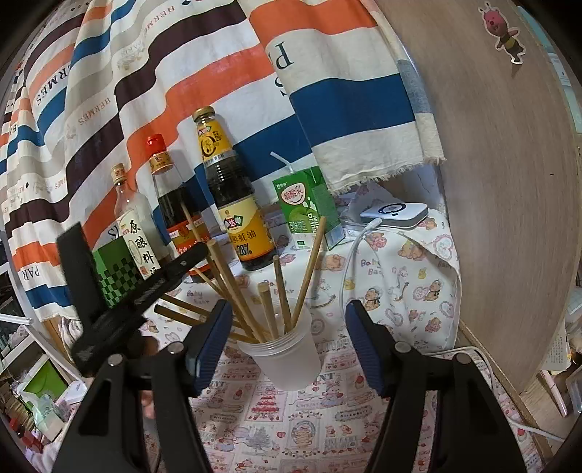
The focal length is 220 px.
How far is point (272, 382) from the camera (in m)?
0.28
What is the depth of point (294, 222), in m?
0.31
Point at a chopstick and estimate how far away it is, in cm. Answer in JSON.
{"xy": [320, 232], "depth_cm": 26.6}
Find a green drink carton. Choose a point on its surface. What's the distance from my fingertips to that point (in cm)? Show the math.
Where the fingertips would meet: pixel (291, 306), depth ≈ 12.9 cm
Green drink carton: pixel (306, 199), depth ≈ 27.5 cm
Ahead = object depth - fingertip depth = 27.5 - 12.9 = 14.6 cm
Right of the fingertips ≈ 2.0 cm
Down from the fingertips ≈ -9.4 cm
Distance = sqrt(ahead^2 + right^2 + down^2) = sqrt(14.6^2 + 2.0^2 + (-9.4)^2) = 17.5 cm
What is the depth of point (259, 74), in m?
0.26
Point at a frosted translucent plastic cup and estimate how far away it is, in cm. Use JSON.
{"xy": [290, 362], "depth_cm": 23.4}
